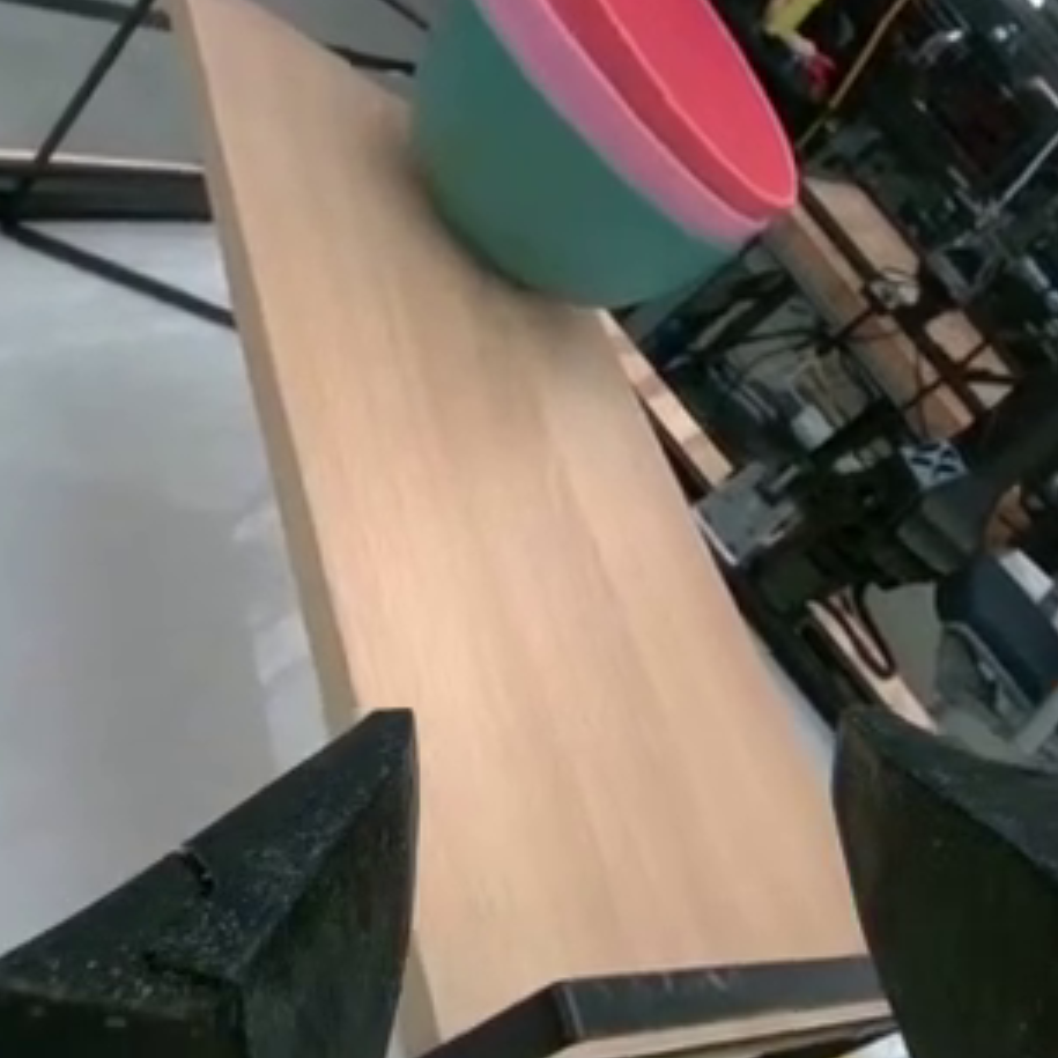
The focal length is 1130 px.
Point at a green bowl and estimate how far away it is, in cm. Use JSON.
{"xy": [560, 223], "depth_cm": 40.5}
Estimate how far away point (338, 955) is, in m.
0.07
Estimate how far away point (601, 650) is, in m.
0.34
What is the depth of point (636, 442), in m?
0.45
